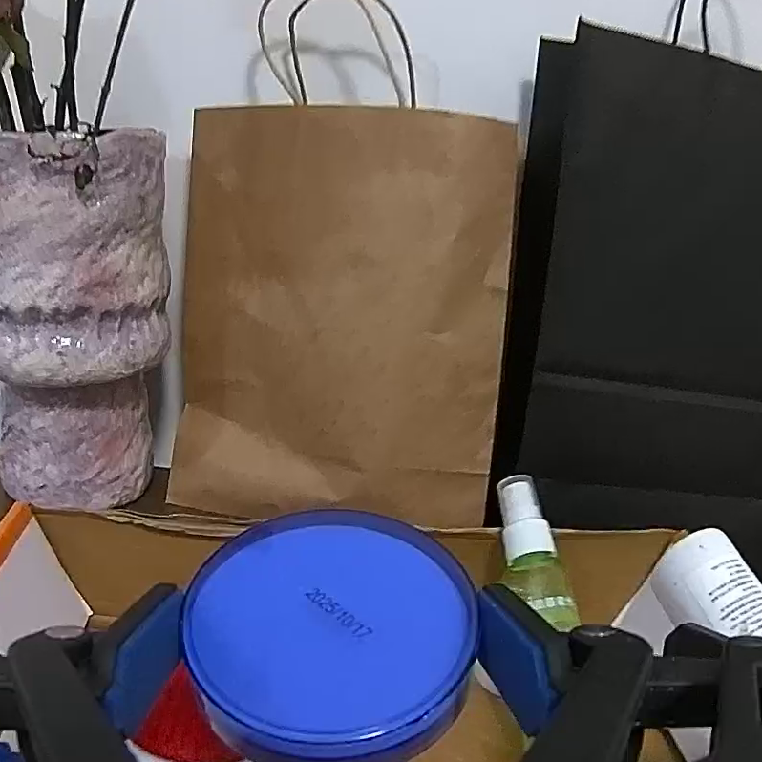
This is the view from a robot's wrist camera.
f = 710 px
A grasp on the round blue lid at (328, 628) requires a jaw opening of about 6.0 centimetres.
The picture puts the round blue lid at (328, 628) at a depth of 14.2 centimetres.
